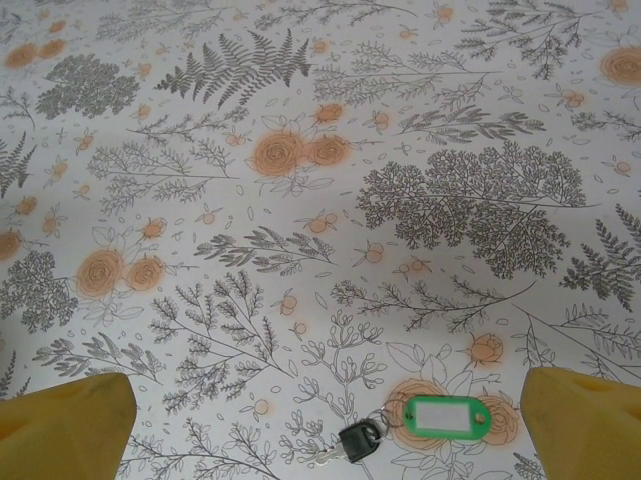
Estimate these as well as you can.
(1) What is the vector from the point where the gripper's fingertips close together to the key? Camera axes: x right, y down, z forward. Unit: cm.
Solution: (2.0, 8.4, 13.5)
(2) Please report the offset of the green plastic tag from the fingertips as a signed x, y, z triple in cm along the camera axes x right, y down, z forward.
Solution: (6.4, 6.9, 13.5)
